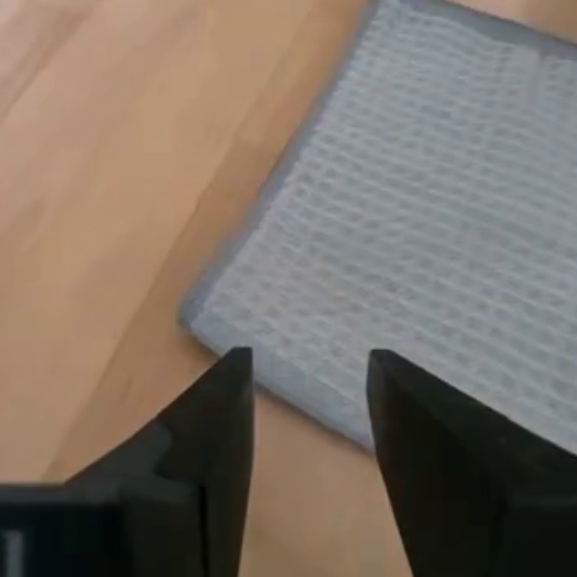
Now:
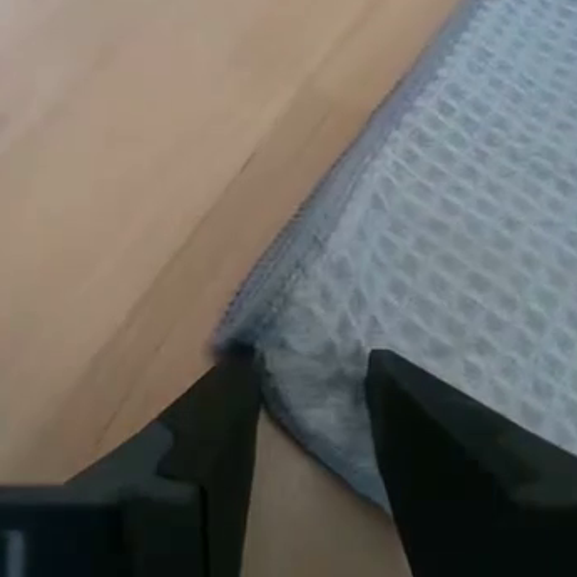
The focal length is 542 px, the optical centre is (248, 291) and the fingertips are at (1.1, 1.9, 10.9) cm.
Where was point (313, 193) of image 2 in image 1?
[233, 225]
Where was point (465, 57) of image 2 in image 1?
[336, 110]
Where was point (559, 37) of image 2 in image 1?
[407, 77]
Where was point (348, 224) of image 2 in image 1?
[253, 244]
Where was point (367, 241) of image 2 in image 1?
[270, 251]
